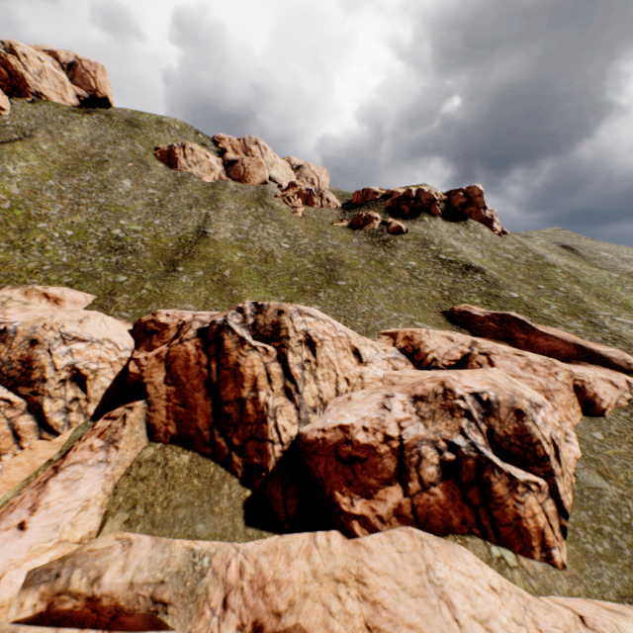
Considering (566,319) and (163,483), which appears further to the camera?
(566,319)

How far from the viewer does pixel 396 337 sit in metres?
30.6

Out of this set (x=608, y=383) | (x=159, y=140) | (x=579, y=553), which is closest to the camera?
(x=579, y=553)

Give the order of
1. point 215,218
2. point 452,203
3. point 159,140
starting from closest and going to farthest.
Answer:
point 215,218 < point 452,203 < point 159,140

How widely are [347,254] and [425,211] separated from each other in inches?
919

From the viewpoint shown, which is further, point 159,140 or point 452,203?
point 159,140

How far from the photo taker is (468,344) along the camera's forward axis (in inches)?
1144

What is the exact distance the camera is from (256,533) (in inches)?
648

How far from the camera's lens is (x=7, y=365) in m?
19.8

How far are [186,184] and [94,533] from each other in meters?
62.8

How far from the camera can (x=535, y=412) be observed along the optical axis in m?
19.3

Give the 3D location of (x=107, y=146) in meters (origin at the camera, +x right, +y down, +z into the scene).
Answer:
(-43.99, -35.67, 66.56)

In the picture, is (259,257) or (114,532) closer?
(114,532)

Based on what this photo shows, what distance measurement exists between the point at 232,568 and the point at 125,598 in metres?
4.27

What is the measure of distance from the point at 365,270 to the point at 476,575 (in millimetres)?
37412

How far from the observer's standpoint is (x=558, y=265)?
52562 mm

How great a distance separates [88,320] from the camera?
78.0ft

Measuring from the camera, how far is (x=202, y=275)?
131 feet

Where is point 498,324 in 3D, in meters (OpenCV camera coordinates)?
(20.05, 0.92, 34.78)

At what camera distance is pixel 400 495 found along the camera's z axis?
53.1ft

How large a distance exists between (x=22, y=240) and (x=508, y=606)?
57.2 m

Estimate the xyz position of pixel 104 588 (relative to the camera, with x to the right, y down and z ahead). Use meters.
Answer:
(-8.26, 10.61, 12.32)

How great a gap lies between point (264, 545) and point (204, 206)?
55130mm
